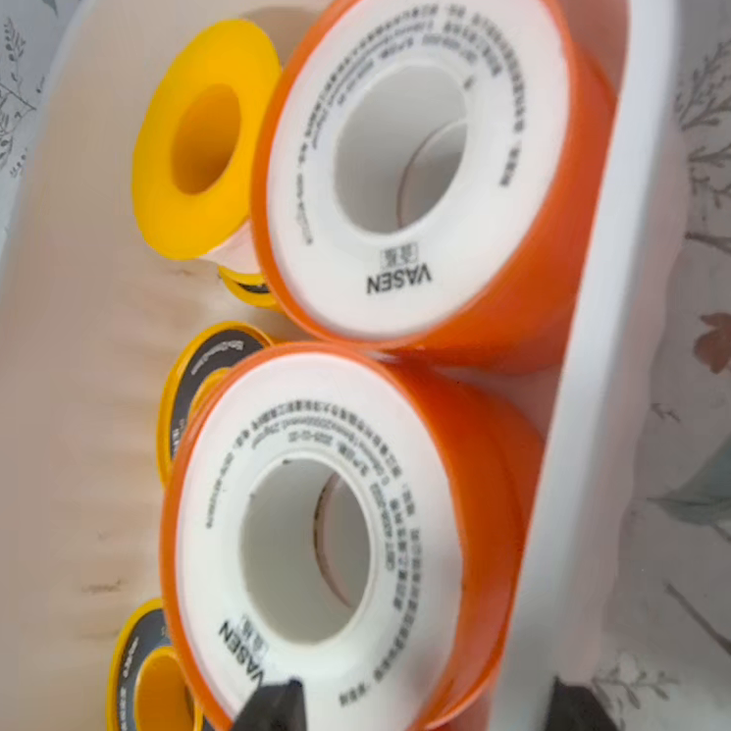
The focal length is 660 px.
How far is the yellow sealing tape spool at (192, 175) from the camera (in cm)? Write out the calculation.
Actual size ≈ 5.9 cm
Edges: (174, 259), (227, 20)
Size in pixels = √((227 - 174)² + (259 - 20)²) = 245 px
Depth = focal length × actual size / size in pixels = 660 × 5.9 / 245 = 15.9 cm
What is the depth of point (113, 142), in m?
0.182
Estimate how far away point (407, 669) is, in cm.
10.7
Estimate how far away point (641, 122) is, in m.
0.091
